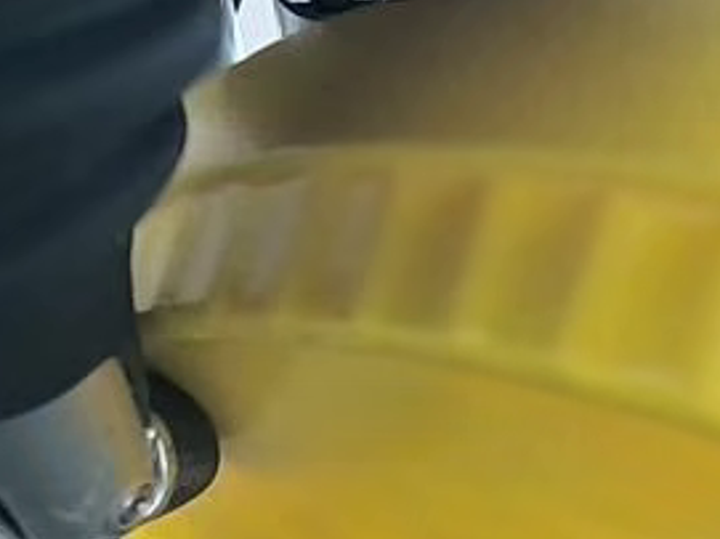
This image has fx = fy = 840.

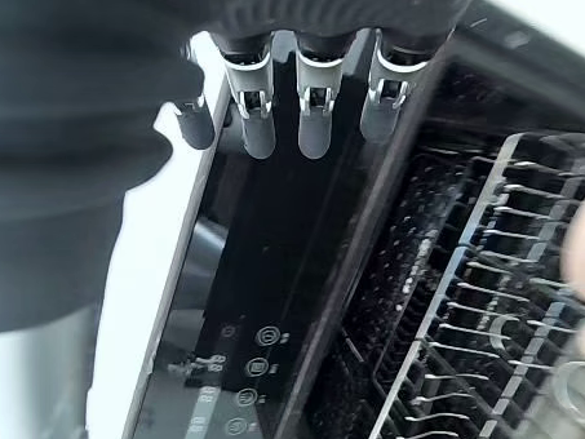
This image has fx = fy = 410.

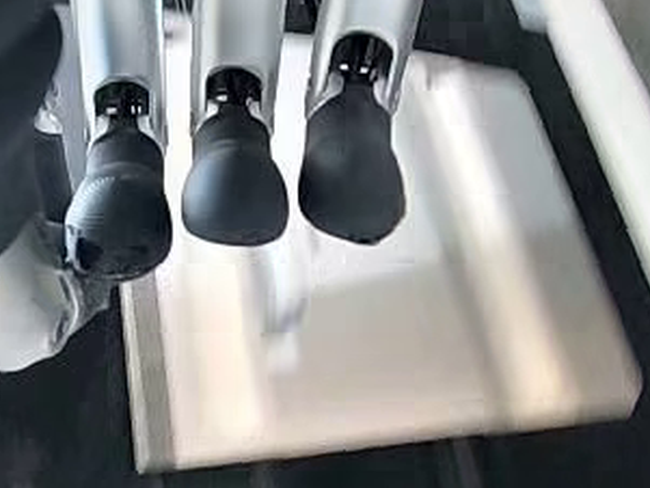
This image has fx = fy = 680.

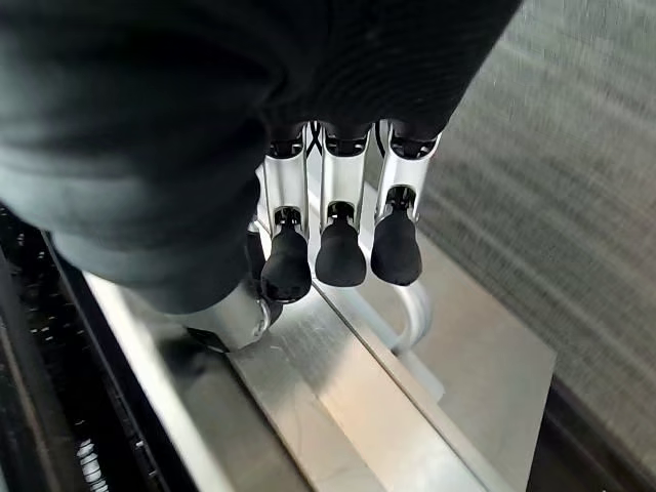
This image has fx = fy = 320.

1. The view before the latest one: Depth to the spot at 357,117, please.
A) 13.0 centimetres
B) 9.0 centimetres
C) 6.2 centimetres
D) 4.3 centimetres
A
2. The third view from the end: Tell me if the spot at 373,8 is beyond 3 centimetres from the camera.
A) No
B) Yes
B
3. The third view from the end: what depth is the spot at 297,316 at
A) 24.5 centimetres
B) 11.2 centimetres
A
